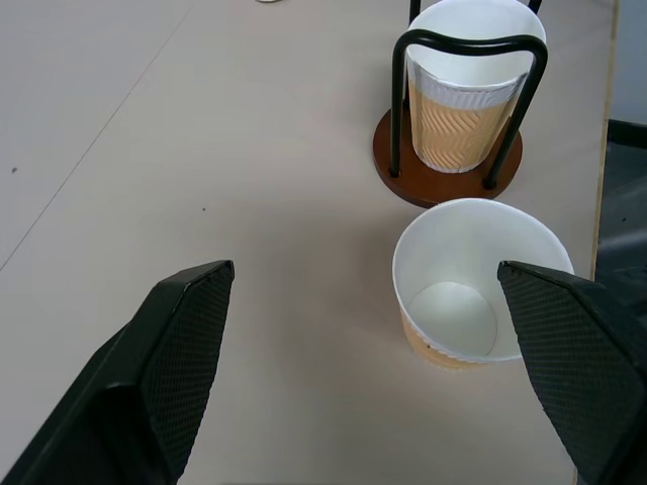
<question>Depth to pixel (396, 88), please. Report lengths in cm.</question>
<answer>21.5</answer>
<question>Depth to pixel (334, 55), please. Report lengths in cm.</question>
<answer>35.3</answer>
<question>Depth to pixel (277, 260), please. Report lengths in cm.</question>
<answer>27.3</answer>
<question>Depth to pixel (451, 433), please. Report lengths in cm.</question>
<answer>21.4</answer>
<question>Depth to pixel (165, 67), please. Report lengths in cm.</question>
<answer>37.8</answer>
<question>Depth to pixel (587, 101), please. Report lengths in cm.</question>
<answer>29.7</answer>
